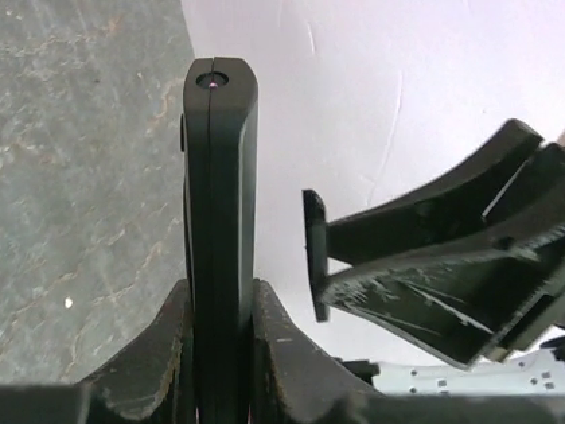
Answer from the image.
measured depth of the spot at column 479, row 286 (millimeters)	243
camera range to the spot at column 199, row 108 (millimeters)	85
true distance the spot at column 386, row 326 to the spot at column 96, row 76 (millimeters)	325
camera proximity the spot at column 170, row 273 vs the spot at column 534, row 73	spot at column 170, row 273
